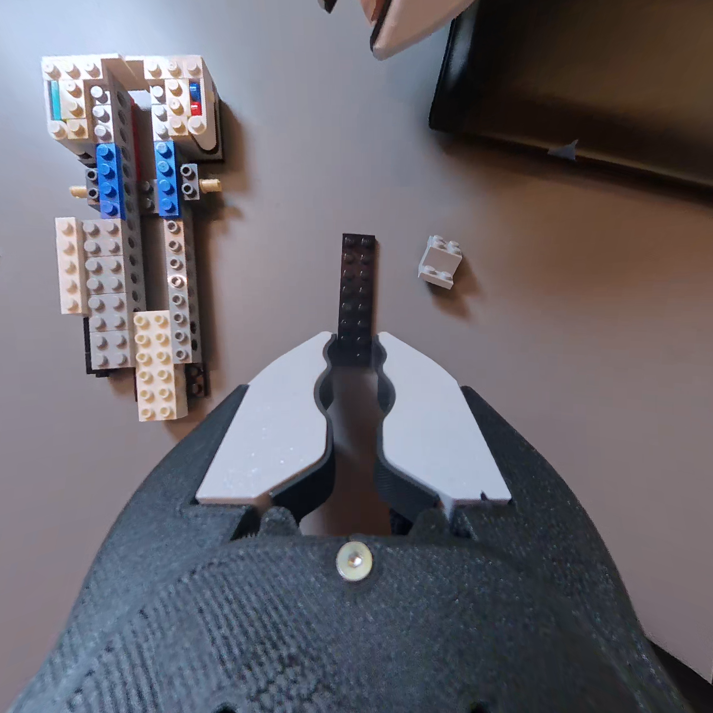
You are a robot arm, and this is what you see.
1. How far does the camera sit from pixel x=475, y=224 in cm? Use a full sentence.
From the look of it, pixel x=475, y=224 is 15.1 cm from the camera.
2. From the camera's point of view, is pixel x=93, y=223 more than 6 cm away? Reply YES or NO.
YES
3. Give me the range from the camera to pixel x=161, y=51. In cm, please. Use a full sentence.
Along the camera's viewing axis, pixel x=161, y=51 is 14.6 cm out.
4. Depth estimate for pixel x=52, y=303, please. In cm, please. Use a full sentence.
In this image, the depth of pixel x=52, y=303 is roughly 14.2 cm.
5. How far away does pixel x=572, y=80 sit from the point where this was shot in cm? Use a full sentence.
The depth of pixel x=572, y=80 is 14.0 cm.
